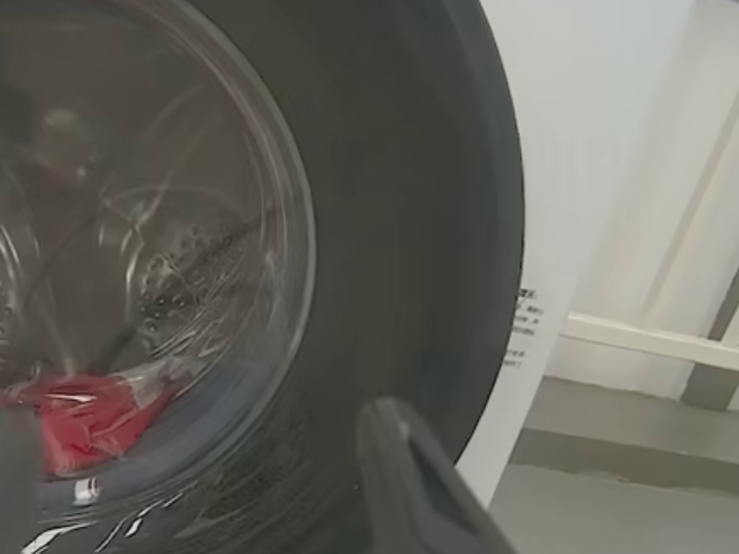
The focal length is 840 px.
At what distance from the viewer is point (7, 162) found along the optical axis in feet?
1.354

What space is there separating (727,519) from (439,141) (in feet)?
3.989

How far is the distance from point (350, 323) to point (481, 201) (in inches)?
3.29

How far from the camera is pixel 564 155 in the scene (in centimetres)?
43.4

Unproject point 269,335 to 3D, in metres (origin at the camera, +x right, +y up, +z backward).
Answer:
(-0.053, -0.032, -0.442)

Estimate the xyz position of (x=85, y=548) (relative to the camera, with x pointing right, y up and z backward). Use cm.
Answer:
(-14.8, -14.5, -41.7)

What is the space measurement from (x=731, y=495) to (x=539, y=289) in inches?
46.51

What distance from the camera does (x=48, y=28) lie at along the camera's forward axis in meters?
0.372

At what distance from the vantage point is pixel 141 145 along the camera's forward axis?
417mm

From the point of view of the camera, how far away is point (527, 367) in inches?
18.69

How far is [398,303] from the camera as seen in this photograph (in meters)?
0.403

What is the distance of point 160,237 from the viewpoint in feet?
1.462

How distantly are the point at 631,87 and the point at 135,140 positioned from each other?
0.802 ft

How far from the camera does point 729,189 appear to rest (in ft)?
4.997

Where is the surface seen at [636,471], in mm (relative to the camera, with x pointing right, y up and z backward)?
(421, -316, -1435)

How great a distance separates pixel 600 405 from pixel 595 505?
267mm

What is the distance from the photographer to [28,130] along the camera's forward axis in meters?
0.404

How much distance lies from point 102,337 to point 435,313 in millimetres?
195
